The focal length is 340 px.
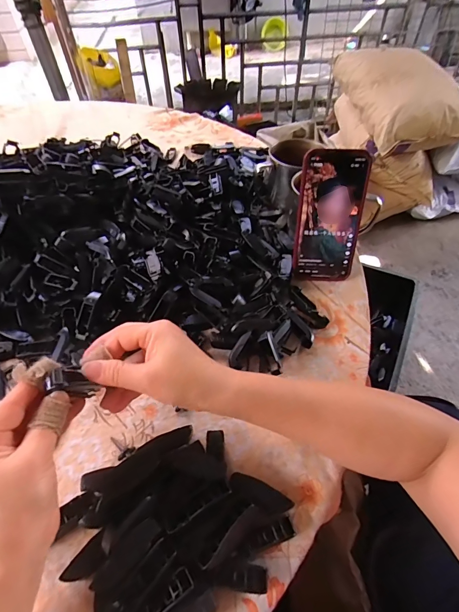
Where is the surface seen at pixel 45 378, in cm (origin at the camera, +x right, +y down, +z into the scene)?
(-13.9, 5.5, 25.9)

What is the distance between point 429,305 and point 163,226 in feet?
4.077

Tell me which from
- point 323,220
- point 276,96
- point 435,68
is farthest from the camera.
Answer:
point 276,96

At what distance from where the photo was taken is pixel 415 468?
28.1 centimetres

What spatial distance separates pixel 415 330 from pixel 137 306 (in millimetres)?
1186

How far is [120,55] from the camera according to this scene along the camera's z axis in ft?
5.664

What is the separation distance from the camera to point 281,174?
0.515 m

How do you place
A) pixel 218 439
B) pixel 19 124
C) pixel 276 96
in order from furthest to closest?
pixel 276 96 > pixel 19 124 > pixel 218 439

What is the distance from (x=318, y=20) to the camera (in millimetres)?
1576

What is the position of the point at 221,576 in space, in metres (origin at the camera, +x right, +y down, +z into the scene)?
(-0.006, 0.204, 0.258)

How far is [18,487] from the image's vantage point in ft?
0.714

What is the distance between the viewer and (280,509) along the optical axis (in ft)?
0.930

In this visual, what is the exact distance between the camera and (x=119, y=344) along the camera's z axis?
0.286 m

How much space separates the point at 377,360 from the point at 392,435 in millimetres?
740

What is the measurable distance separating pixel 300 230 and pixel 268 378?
222 millimetres

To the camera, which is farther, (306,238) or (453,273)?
(453,273)

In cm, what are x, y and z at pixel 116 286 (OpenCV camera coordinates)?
(-13.8, -2.3, 41.6)

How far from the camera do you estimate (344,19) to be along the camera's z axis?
1529 millimetres

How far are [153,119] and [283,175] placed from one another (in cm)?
42.8

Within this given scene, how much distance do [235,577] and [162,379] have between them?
16.1 cm

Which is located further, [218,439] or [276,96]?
[276,96]

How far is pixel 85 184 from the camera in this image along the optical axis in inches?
17.91

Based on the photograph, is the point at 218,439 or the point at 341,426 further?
the point at 218,439
